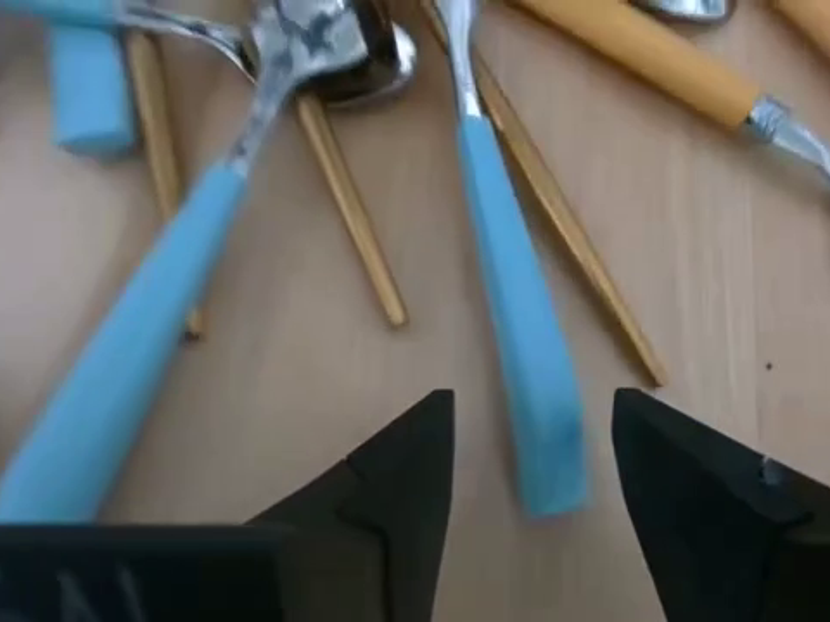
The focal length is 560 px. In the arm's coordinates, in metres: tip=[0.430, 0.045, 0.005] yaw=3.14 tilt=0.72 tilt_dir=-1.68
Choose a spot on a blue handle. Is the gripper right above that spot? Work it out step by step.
Blue handle: at (535, 360)
Going straight down, the gripper lands at: (534, 407)
Error right in the picture: about 0.000 m
Error up in the picture: about 0.009 m
Picture right, in the arm's axes = (cos(yaw), sin(yaw)) = (cos(3.14), sin(3.14)) = (-1.000, 0.002)
Picture up, in the arm's axes = (-sin(yaw), cos(yaw)) = (-0.002, -1.000)
Move = error right * picture right + error up * picture up = 0.000 * (-1.000, 0.002) + 0.009 * (-0.002, -1.000) = (0.000, -0.009) m
New position = tip + move = (0.430, 0.045) + (0.000, -0.009) = (0.430, 0.036) m
Distance to move = sqrt(0.000^2 + (-0.009)^2) = 0.009 m
Lined up (within 0.02 m)? 0.009 < 0.02, so yes
